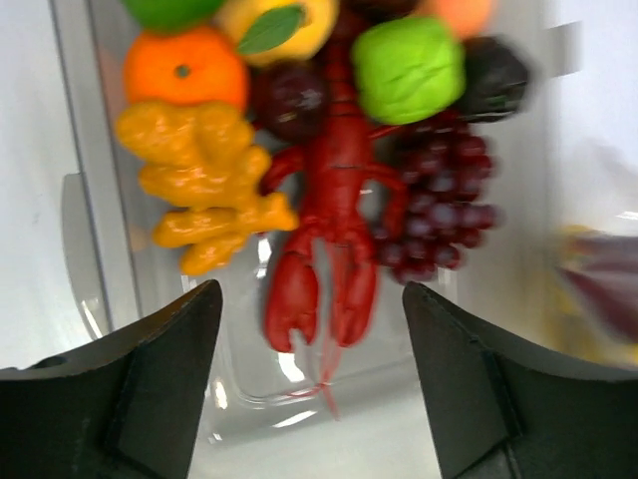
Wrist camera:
The along-axis distance from the fingertips to the yellow fruit seen at x=237, y=15 works out to 165 mm.
The left-right offset of the yellow fruit seen at x=237, y=15 with respect to the end effector is 48 mm to the left.
The dark red fruit seen at x=291, y=94 is located 145 mm from the end effector's fingertips.
In this image, the red lobster sits on the gripper's right.
Seen from the camera, the red lobster lies at a depth of 278 mm.
